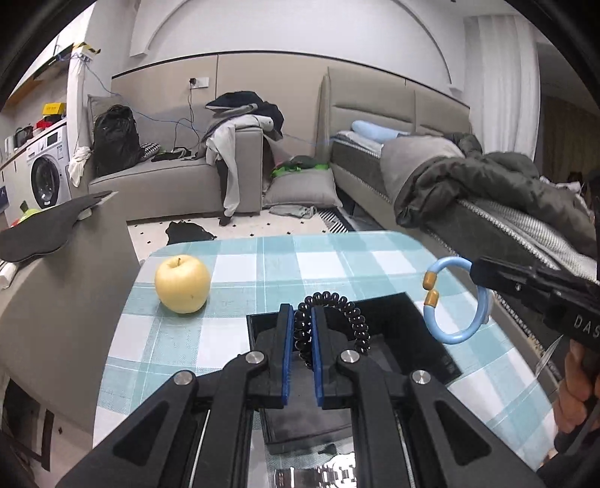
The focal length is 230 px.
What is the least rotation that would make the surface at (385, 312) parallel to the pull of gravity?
2°
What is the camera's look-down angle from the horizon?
32°
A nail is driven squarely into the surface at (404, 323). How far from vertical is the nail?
86°
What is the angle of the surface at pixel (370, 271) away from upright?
90°
